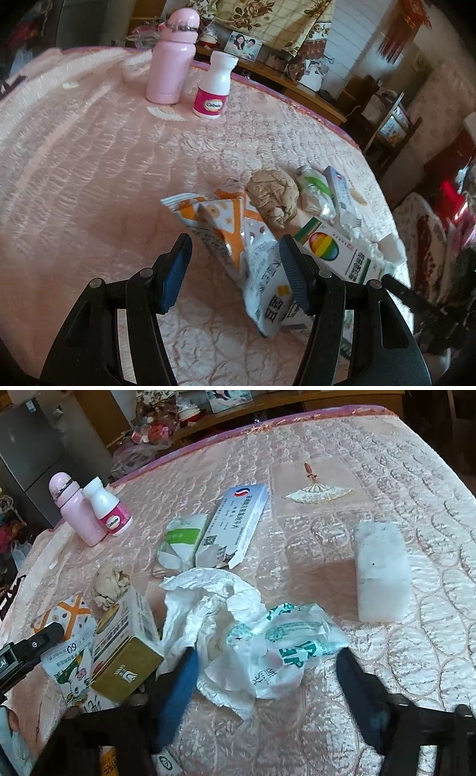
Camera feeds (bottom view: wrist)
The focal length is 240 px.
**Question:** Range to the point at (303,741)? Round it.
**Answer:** 4 in

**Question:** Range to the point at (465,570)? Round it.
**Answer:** 5 in

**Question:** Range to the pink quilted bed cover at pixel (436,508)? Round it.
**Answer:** 6 in

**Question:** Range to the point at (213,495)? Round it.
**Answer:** 13 in

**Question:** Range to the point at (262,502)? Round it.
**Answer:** 10 in

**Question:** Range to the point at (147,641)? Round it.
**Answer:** 5 in

